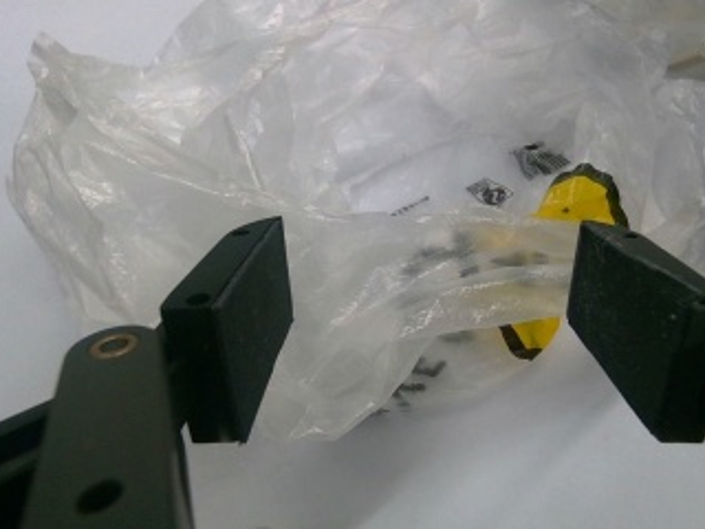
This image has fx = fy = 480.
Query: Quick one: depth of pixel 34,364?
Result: 18.4 centimeters
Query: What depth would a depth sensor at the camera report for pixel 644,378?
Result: 7.9 centimeters
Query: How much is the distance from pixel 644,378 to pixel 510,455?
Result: 10.0 centimeters
